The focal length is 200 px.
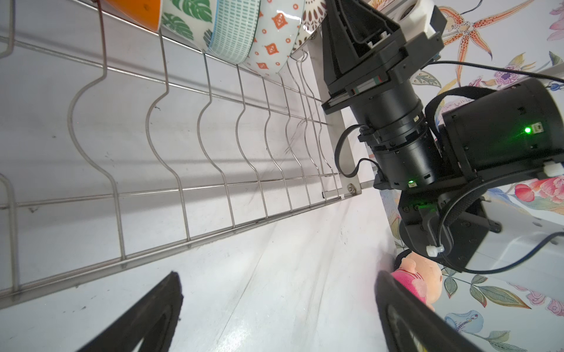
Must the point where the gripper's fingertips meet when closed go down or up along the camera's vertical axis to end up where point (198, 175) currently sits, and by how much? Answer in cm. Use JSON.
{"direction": "up", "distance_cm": 4.7}

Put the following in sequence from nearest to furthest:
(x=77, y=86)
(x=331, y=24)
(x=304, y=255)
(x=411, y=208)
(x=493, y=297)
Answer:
(x=77, y=86), (x=331, y=24), (x=411, y=208), (x=304, y=255), (x=493, y=297)

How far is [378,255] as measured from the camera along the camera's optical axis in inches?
18.33

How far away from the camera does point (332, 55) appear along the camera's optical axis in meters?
0.192

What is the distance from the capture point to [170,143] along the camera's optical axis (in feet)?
0.612

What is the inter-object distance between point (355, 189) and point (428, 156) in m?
0.118

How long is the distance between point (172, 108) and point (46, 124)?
0.085 meters

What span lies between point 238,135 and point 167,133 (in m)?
0.078

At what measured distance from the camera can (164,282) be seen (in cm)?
8.4

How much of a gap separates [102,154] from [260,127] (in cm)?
17.0

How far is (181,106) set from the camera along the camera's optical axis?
20.0 cm

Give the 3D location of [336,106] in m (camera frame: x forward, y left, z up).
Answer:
(0.219, -0.063, 0.066)

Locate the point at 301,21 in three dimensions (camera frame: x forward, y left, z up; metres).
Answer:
(0.162, -0.018, 0.115)

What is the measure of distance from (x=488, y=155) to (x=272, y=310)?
253 mm

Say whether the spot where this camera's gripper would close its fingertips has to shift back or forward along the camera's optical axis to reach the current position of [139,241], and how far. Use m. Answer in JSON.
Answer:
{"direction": "forward", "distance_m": 0.062}

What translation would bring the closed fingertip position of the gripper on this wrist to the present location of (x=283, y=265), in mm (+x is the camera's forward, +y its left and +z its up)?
(161, -6, -62)

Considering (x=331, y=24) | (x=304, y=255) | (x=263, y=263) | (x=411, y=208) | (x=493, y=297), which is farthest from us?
(x=493, y=297)

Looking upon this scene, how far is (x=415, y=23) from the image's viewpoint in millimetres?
208

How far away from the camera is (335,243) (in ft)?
1.147

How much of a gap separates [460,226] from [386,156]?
0.093 meters

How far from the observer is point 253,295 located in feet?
0.706

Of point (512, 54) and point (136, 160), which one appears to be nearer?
point (136, 160)

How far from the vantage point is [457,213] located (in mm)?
189

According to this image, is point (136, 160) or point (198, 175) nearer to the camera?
point (136, 160)

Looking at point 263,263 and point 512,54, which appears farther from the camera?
point 512,54

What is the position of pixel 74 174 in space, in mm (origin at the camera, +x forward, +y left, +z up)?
(138, 143, -2)

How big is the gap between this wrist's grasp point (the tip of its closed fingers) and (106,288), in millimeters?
129
